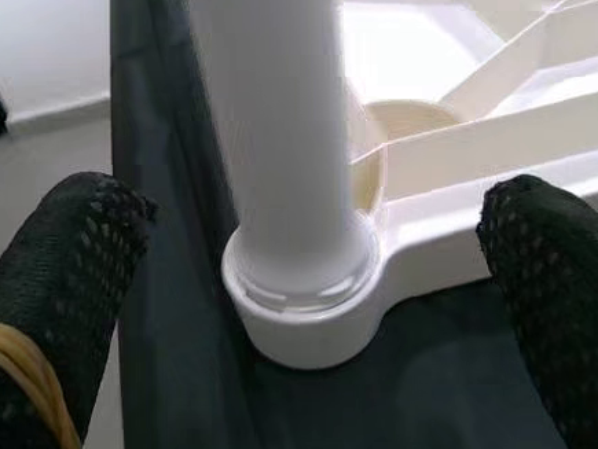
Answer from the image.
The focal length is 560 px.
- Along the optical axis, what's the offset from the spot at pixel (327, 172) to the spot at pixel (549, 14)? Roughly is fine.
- 9 centimetres
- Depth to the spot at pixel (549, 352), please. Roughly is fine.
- 8 centimetres
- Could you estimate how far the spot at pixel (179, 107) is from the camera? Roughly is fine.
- 30 centimetres
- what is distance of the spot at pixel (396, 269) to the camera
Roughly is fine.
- 18 centimetres
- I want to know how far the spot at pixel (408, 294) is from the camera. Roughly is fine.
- 19 centimetres
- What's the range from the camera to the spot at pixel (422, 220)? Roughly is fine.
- 18 centimetres
